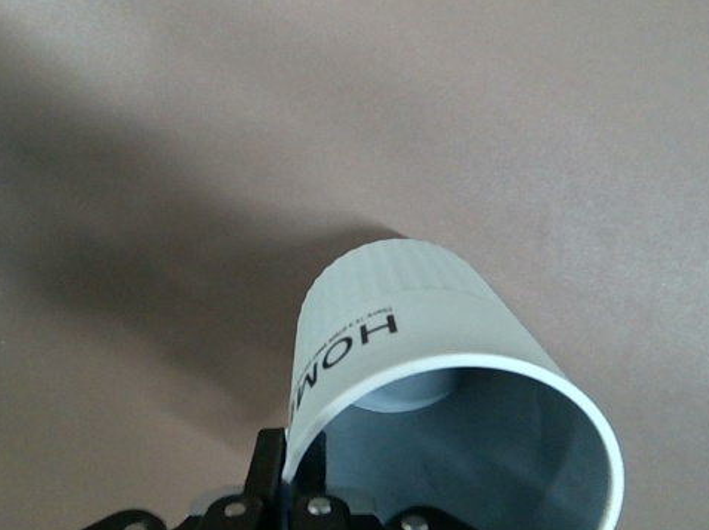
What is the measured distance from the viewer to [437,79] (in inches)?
9.32

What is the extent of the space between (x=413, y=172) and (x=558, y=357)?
100 mm

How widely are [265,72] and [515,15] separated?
0.344ft

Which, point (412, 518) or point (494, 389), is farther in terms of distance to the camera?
point (494, 389)

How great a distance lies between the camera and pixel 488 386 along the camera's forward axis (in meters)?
0.213

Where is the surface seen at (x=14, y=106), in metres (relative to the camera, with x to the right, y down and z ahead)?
(-0.151, -0.071, 0.246)

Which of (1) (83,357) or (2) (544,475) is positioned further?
(1) (83,357)

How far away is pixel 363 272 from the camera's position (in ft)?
0.605

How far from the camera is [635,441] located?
9.99 inches

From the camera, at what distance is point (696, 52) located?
0.761 ft

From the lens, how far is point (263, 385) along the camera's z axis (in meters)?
0.256

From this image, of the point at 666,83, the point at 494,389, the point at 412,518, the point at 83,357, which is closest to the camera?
the point at 412,518

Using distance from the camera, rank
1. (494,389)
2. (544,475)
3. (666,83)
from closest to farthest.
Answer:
(544,475), (494,389), (666,83)

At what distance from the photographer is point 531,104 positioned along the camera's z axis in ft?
0.776

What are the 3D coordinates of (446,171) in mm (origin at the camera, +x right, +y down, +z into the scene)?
(38, -39, 241)

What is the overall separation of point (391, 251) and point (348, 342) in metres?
0.065

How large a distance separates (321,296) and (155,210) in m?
0.103

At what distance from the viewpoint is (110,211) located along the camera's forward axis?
250mm

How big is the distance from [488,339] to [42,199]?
0.696ft

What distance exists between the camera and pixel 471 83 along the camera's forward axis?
0.776ft

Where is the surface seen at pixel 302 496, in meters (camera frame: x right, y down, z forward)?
(-0.011, 0.049, 0.122)

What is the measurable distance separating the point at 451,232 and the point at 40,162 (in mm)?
183
